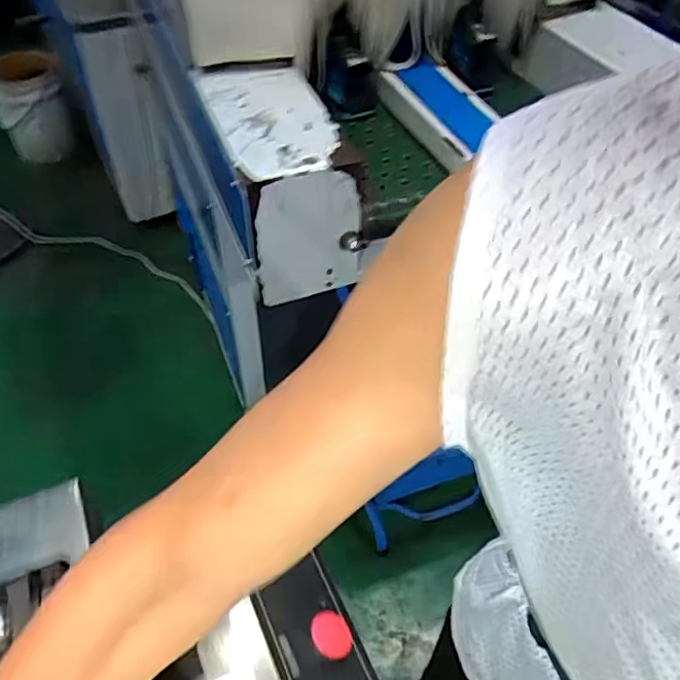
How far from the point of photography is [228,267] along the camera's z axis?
3.720 ft

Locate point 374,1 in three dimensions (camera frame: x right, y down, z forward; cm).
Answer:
(5.1, -51.1, 91.0)

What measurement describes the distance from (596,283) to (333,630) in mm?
469

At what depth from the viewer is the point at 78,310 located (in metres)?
2.16

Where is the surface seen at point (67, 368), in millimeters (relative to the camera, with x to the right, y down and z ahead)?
(-1071, 113, 2260)

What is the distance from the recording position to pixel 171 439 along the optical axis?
2519mm

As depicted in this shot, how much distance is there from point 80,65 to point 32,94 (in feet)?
1.33

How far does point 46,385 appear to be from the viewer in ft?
7.36

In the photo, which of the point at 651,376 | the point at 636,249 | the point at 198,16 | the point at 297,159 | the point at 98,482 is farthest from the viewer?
the point at 98,482

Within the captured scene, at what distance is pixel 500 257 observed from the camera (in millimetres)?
201

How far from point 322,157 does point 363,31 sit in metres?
0.35

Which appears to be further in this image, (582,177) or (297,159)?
(297,159)

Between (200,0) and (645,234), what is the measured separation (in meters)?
0.91

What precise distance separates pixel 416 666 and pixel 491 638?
2.862 ft

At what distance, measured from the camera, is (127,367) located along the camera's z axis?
2295mm

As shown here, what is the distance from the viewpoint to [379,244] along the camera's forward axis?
0.85 m

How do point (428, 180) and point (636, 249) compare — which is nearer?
point (636, 249)

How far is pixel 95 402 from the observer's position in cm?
235.4

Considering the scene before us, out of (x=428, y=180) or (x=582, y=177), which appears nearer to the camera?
(x=582, y=177)

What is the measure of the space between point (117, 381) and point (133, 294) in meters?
0.39

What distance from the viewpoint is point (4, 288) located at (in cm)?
211.8

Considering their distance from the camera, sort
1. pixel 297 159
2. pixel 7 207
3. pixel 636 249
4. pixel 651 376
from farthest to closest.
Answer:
pixel 7 207, pixel 297 159, pixel 651 376, pixel 636 249

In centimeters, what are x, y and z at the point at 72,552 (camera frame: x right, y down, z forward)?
(-24.0, 19.1, 51.3)
